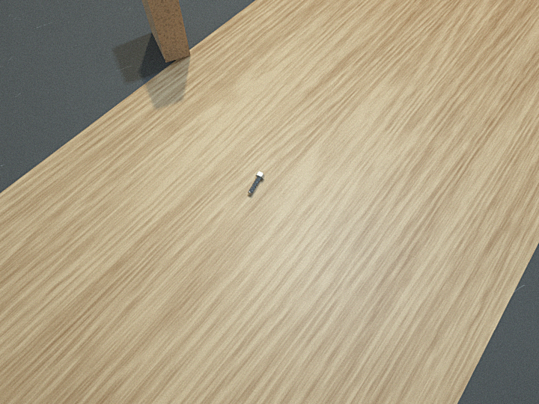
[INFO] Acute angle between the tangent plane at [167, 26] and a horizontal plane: 90°
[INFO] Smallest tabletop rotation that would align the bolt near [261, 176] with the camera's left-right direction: 64°
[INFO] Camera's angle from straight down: 27°
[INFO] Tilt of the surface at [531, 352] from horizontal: 0°
